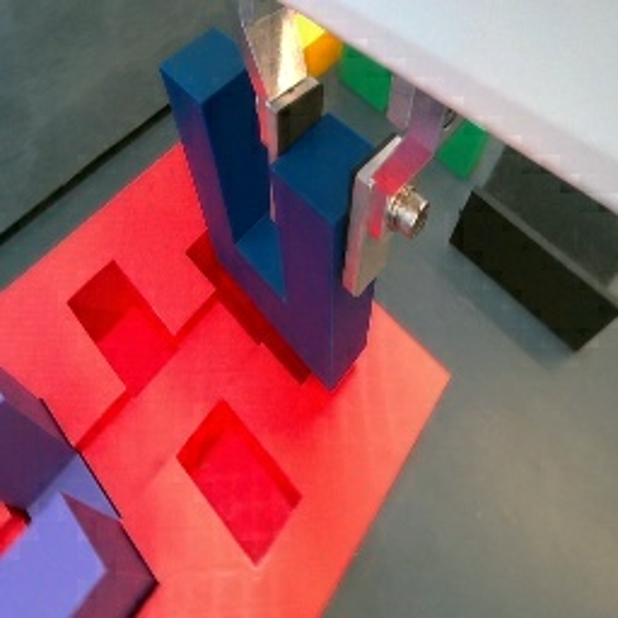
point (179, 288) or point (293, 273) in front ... point (293, 273)
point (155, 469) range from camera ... 205 millimeters
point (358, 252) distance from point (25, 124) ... 321 millimeters
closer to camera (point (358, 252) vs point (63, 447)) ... point (358, 252)
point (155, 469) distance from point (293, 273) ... 117 millimeters
